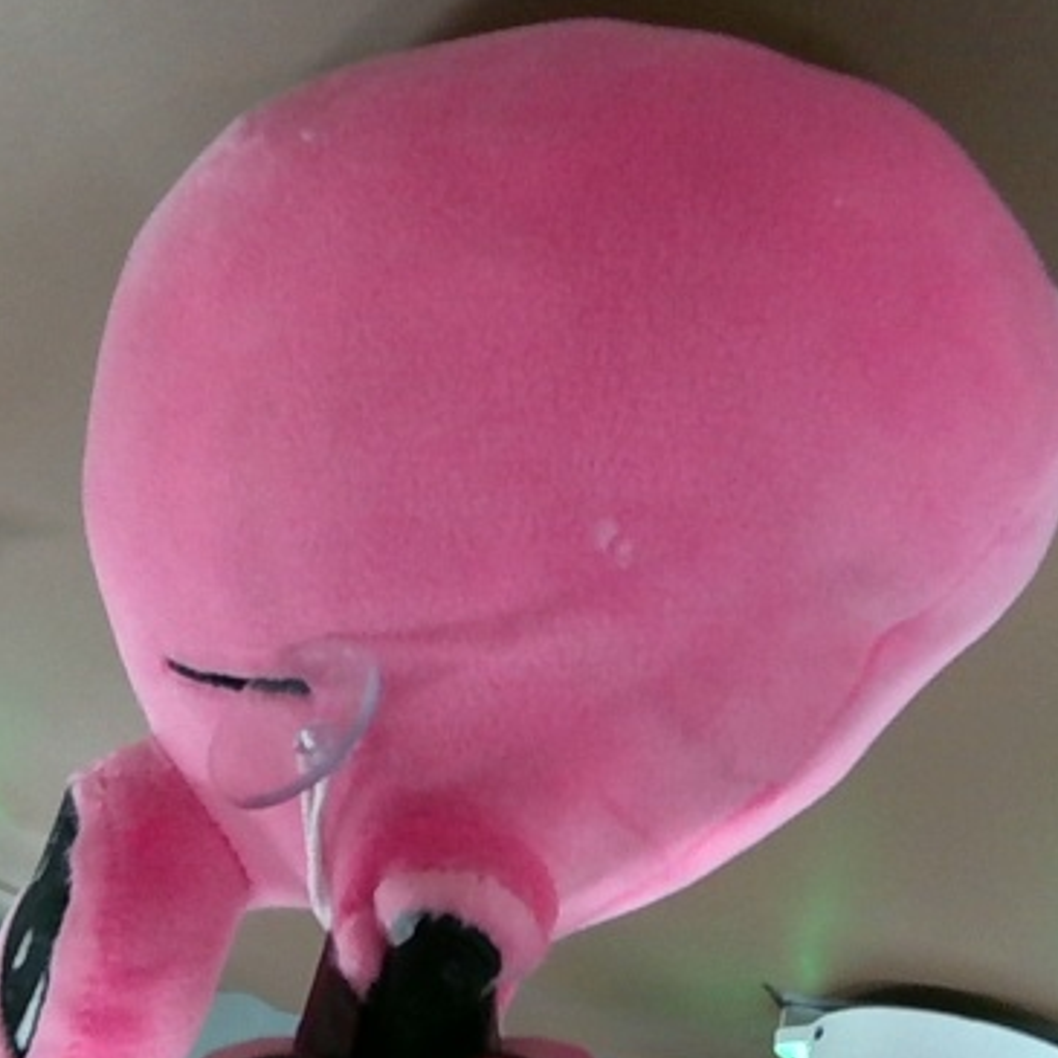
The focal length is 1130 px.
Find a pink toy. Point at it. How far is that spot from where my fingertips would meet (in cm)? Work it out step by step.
Where the fingertips would meet: at (411, 987), depth ≈ 16.4 cm
Pink toy: at (604, 378), depth ≈ 15.6 cm
Forward = object depth − fingertip depth = 15.6 − 16.4 = -0.8 cm
Right of the fingertips ≈ 2.7 cm
Down from the fingertips ≈ -8.8 cm
Straight-line distance = √(forward² + right² + down²) = √((-0.8)² + 2.7² + (-8.8)²) = 9.2 cm
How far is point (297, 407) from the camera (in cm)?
15.9
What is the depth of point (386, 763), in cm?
15.9
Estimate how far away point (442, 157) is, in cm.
16.5
